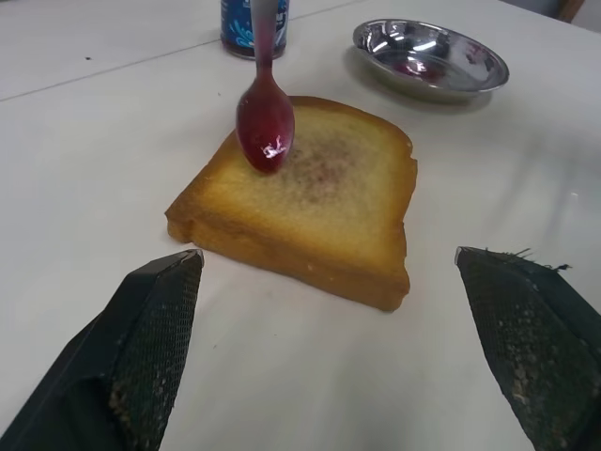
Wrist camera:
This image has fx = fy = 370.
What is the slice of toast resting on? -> A white table
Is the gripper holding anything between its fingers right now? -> No, nothing
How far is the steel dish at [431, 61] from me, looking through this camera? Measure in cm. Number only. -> 36.3
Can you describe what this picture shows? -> Two dark gripper fingers are open in front of a slice of toast on a white table, with a red spoon over the toast and a shiny metal dish and a blue can behind it.
